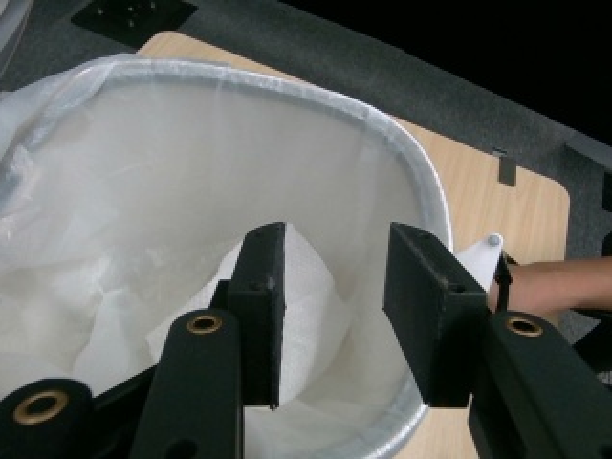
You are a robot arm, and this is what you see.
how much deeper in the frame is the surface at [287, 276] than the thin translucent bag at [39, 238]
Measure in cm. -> 8.6cm
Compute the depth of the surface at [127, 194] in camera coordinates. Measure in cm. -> 25.4cm
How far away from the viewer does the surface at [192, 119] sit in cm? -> 23.2cm
